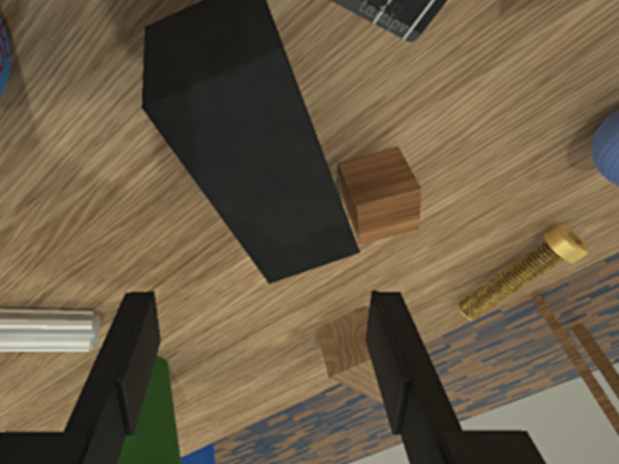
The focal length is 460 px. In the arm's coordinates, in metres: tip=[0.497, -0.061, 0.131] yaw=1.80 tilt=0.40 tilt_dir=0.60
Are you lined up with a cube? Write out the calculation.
Cube: at (380, 195)
Going straight down, the gripper lands at: (244, 210)
Offset right in the image ≈ 0.064 m
Offset up in the image ≈ -0.026 m (measured parallel to the ground, though from here the point appears above the landing spot)
Image right, in the arm's axes = (cos(yaw), sin(yaw)) = (cos(1.80), sin(1.80)) = (-0.227, 0.974)
Image up, in the arm's axes = (-sin(yaw), cos(yaw)) = (-0.974, -0.227)
Move = offset right × image right + offset up × image up = 0.064 × (-0.227, 0.974) + (-0.026) × (-0.974, -0.227) = (0.011, 0.068) m
Goal = tip + move = (0.497, -0.061) + (0.011, 0.068) = (0.508, 0.007) m
Length of the move = √(0.011² + 0.068²) = 0.069 m
Lined up (within 0.02 m)? 0.069 ≥ 0.02, so no
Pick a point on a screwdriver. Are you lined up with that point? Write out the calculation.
Screwdriver: at (25, 329)
Going straight down, the gripper lands at: (244, 210)
Offset right in the image ≈ -0.126 m
Offset up in the image ≈ -0.118 m
Image right, in the arm's axes = (cos(yaw), sin(yaw)) = (cos(1.80), sin(1.80)) = (-0.227, 0.974)
Image up, in the arm's axes = (-sin(yaw), cos(yaw)) = (-0.974, -0.227)
Move = offset right × image right + offset up × image up = -0.126 × (-0.227, 0.974) + (-0.118) × (-0.974, -0.227) = (0.144, -0.096) m
Goal = tip + move = (0.497, -0.061) + (0.144, -0.096) = (0.641, -0.157) m
Length of the move = √(0.144² + (-0.096)²) = 0.173 m
Lined up (within 0.02 m)? 0.173 ≥ 0.02, so no
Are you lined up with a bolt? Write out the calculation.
Bolt: at (526, 270)
Going straight down, the gripper lands at: (244, 210)
Offset right in the image ≈ 0.191 m
Offset up in the image ≈ -0.132 m
Image right, in the arm's axes = (cos(yaw), sin(yaw)) = (cos(1.80), sin(1.80)) = (-0.227, 0.974)
Image up, in the arm's axes = (-sin(yaw), cos(yaw)) = (-0.974, -0.227)
Move = offset right × image right + offset up × image up = 0.191 × (-0.227, 0.974) + (-0.132) × (-0.974, -0.227) = (0.085, 0.216) m
Goal = tip + move = (0.497, -0.061) + (0.085, 0.216) = (0.582, 0.155) m
Length of the move = √(0.085² + 0.216²) = 0.232 m
Lined up (within 0.02 m)? 0.232 ≥ 0.02, so no
